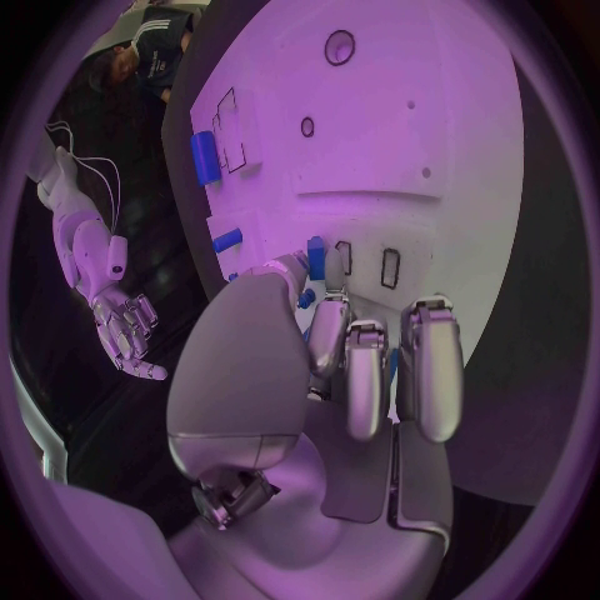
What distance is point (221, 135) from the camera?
143 millimetres

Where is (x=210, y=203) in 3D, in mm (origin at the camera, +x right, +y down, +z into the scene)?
(-151, -128, 241)

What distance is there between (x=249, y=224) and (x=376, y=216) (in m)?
0.145

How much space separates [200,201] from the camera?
0.272 m

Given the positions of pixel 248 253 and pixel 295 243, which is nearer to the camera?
pixel 295 243

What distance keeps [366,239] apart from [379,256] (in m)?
0.013

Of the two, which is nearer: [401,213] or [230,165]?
[401,213]

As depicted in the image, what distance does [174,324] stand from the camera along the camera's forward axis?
0.960 m

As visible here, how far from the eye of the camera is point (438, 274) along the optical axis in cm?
9.5

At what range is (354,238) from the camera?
120mm

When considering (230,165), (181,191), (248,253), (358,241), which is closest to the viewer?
(358,241)

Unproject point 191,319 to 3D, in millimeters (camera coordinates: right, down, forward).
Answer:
(-781, 109, 1058)

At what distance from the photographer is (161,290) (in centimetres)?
82.3

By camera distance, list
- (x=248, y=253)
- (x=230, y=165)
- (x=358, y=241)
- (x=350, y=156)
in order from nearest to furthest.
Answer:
(x=350, y=156), (x=358, y=241), (x=230, y=165), (x=248, y=253)

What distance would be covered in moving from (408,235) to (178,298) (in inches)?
47.45

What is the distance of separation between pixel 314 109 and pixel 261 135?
6.4 cm

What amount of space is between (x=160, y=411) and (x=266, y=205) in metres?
0.921

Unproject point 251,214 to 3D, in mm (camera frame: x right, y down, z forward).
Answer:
(-59, -80, 185)

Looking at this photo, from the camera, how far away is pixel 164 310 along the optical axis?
0.882m

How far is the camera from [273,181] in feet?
0.494

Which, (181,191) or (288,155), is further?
(181,191)

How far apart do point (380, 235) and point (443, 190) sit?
0.048 m

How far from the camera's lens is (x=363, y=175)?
0.314 ft
